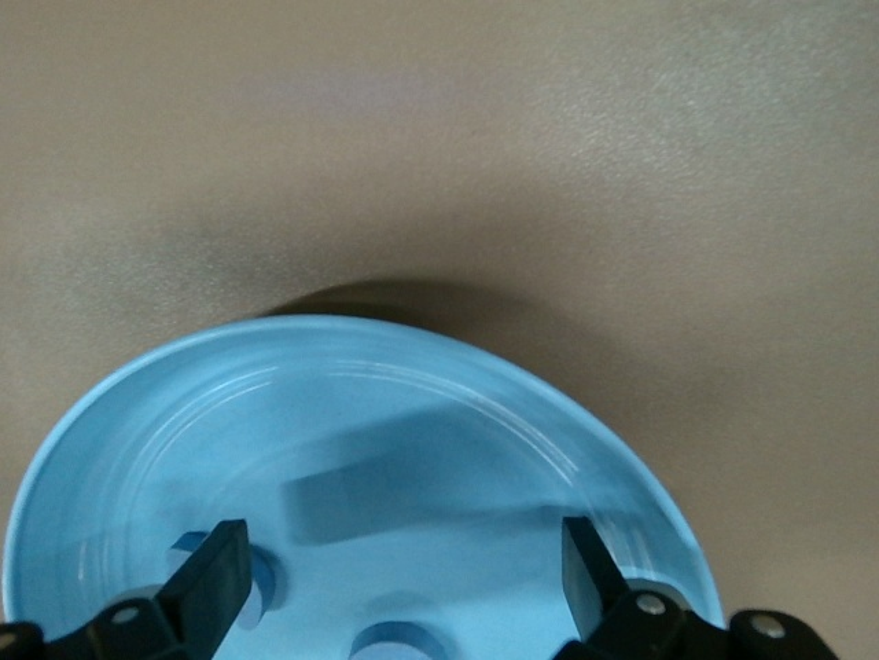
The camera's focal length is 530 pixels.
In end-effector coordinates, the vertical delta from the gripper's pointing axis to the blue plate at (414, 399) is 0.043 meters up.
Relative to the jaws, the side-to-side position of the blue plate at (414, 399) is 0.003 meters to the right.
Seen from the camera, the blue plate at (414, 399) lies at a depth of 0.145 meters.
